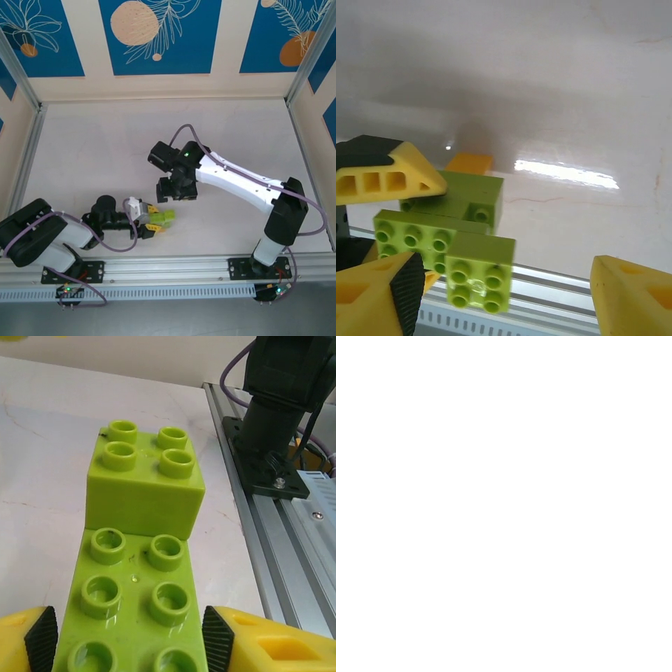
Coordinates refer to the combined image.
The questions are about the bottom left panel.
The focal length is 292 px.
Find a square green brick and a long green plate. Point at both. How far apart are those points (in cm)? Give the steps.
Square green brick: pixel (143, 491), depth ~ 7.9 cm
Long green plate: pixel (132, 596), depth ~ 7.1 cm
Difference in the image plane ~ 2.6 cm
Depth difference = 7.9 - 7.1 = 0.8 cm
Total distance = sqrt(difference in the image plane**2 + depth difference**2) = sqrt(2.6**2 + 0.8**2) = 2.7 cm
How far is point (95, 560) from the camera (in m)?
0.08
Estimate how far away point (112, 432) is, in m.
0.09
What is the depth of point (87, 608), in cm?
6.5
